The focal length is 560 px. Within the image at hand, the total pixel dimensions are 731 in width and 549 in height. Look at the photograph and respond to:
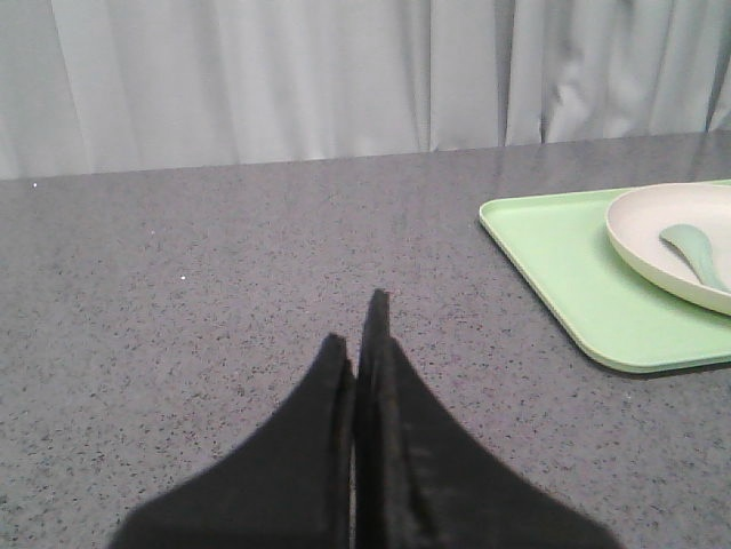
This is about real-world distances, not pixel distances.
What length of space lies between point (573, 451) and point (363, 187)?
1.358 feet

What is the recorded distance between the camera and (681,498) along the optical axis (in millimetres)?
293

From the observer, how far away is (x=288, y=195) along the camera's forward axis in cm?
65.1

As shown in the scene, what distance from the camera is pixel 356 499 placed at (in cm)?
10.0

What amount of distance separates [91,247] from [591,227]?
19.24 inches

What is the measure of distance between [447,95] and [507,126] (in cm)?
10.3

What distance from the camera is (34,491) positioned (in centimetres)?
30.3

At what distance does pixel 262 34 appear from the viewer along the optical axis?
0.673 metres

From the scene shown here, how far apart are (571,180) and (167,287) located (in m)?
0.476

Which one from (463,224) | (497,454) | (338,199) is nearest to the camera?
(497,454)

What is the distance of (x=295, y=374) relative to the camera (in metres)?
0.379

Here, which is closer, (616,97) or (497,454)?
(497,454)

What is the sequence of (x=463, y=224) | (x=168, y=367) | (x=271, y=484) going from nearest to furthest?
1. (x=271, y=484)
2. (x=168, y=367)
3. (x=463, y=224)

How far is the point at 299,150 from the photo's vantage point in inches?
29.53

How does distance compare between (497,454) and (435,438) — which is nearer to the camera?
(435,438)

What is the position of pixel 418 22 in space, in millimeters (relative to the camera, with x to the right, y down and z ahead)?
(65, -281, 699)

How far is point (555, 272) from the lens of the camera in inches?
19.07

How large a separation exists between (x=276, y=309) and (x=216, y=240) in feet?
0.466

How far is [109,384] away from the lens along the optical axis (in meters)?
0.375

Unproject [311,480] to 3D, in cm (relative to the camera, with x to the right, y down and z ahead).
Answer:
(-0.6, 2.7, 6.6)

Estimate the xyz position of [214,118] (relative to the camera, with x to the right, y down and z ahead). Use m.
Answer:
(-0.192, -0.165, 0.709)

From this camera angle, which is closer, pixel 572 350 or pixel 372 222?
pixel 572 350

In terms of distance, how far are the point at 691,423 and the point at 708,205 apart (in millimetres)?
314
